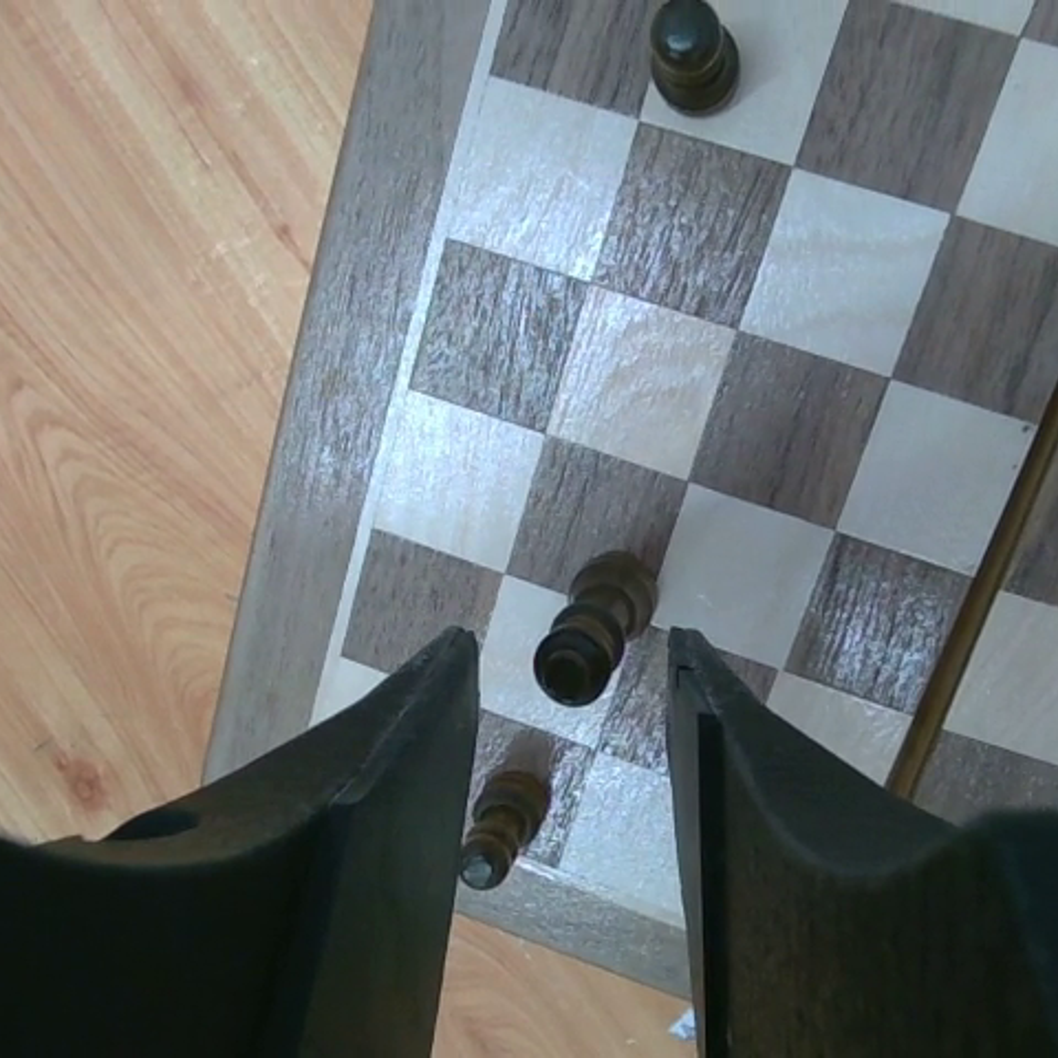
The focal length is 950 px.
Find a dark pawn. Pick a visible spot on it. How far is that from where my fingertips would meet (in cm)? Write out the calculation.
Where the fingertips would meet: pixel (570, 648), depth ~ 14.9 cm
Dark pawn: pixel (607, 611), depth ~ 16.9 cm
Forward = object depth - fingertip depth = 16.9 - 14.9 = 2.0 cm
Right of the fingertips ~ 0.6 cm
Down from the fingertips ~ -0.4 cm
Total distance = sqrt(forward**2 + right**2 + down**2) = sqrt(2.0**2 + 0.6**2 + (-0.4)**2) = 2.1 cm
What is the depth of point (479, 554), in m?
0.198
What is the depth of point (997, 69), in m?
0.163
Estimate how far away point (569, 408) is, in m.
0.188
